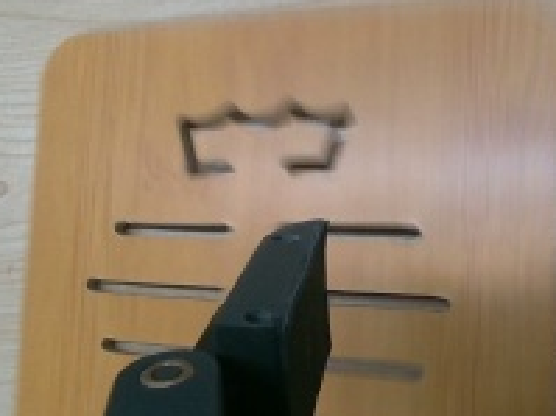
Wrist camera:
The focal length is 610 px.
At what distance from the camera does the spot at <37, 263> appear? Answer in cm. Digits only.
18.4
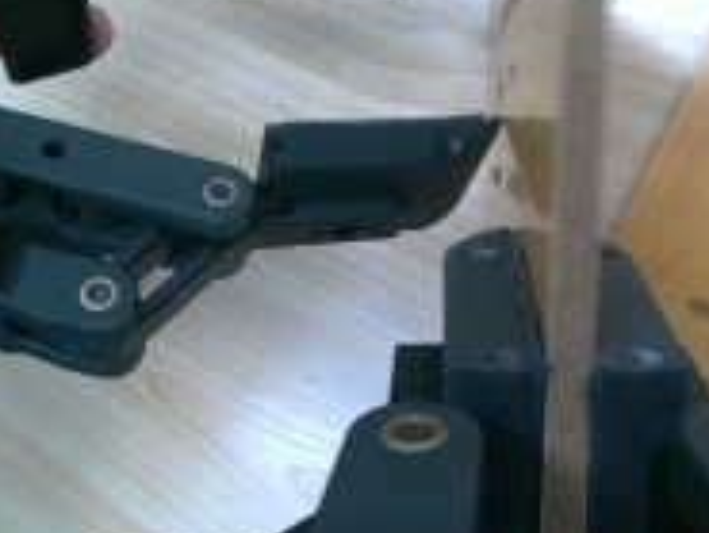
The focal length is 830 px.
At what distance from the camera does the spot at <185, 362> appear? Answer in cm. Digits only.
26.7
